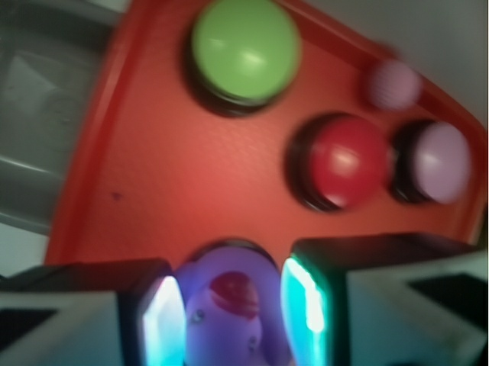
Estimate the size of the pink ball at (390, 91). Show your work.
Actual span ≈ 3.9 cm
Edges: (379, 108), (408, 67)
Apparent span = sqrt((408 - 379)^2 + (108 - 67)^2) = 50 px
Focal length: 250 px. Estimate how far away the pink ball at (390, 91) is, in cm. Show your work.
Distance = focal length * actual span / apparent span = 250 * 3.9 / 50 = 19.5 cm
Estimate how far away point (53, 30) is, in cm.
16.4
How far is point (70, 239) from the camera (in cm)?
17.4
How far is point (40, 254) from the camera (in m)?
0.177
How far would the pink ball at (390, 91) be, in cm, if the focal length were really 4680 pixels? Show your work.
Distance = focal length * actual span / apparent span = 4680 * 3.9 / 50 = 365.0 cm
